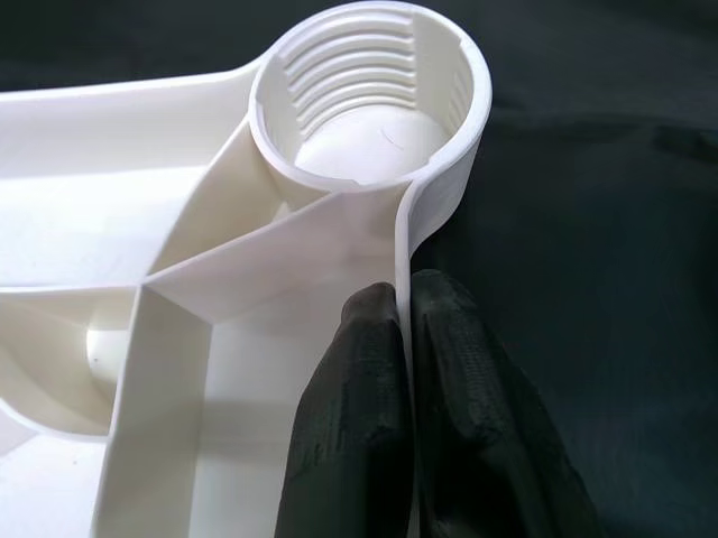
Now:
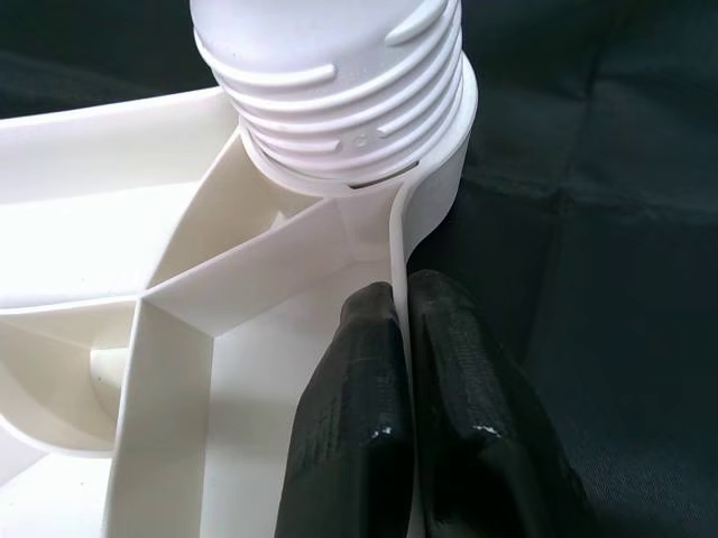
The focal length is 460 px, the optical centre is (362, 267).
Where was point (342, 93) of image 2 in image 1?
moved
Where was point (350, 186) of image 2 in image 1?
moved
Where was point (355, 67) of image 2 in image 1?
moved
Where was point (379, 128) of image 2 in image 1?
moved
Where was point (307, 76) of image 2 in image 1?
moved
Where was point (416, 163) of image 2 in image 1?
moved
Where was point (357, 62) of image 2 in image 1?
moved
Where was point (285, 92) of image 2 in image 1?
moved
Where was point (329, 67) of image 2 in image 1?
moved
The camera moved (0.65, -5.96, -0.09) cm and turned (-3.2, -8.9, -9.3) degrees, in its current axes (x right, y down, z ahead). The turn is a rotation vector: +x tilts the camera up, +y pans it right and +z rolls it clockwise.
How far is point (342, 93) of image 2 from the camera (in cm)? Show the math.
Same point in image 1: it moved, so can't triangulate
Estimated depth ~ 9.2 cm
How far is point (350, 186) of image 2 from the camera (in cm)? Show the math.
Same point in image 1: it moved, so can't triangulate
Estimated depth ~ 11.1 cm
